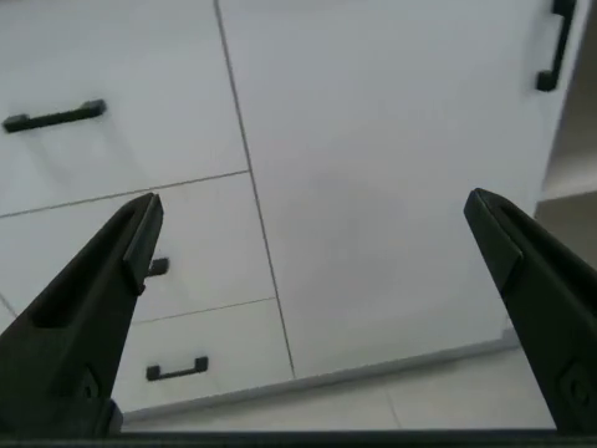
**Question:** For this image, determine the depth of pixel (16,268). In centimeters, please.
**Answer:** about 53.3 centimetres

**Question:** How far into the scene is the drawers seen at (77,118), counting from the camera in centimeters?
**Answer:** about 41.7 centimetres

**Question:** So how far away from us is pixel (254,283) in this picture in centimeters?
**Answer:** about 59.8 centimetres

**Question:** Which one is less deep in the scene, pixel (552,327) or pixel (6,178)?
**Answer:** pixel (552,327)

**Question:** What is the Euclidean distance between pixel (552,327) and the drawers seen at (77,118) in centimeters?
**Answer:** about 45.3 centimetres

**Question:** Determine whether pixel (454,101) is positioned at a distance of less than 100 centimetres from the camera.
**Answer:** yes

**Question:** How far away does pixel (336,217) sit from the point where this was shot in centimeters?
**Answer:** about 55.5 centimetres

